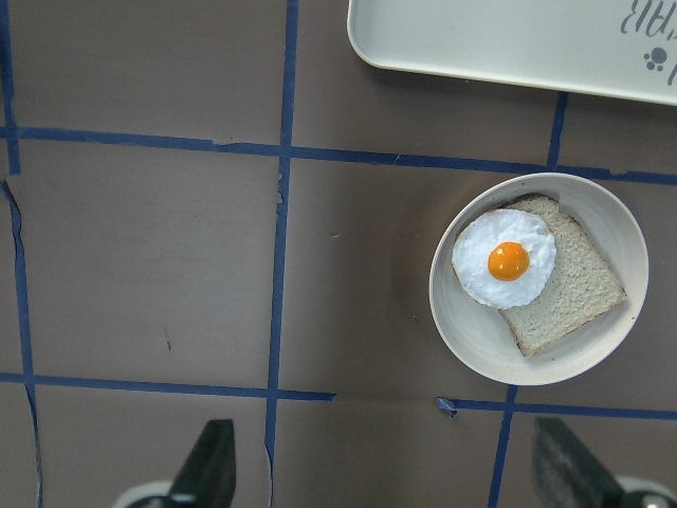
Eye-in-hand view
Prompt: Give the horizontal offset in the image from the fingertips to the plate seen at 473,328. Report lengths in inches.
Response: The arm's lateral step to align the jaws with the plate seen at 473,328 is 4.5 inches to the right.

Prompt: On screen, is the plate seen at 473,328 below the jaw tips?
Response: No.

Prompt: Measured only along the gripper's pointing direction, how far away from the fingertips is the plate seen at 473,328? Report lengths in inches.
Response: Ignoring sideways offset, the plate seen at 473,328 is ahead of the fingertips along the gripper's pointing direction by 12.2 inches.

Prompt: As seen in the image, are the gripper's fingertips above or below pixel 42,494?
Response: The gripper's fingertips appear above pixel 42,494 in the image.

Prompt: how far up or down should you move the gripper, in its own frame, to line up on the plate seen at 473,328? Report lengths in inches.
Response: For the arm to point straight at the plate seen at 473,328, its up/down shift in gripper coordinates is 1.8 inches down.

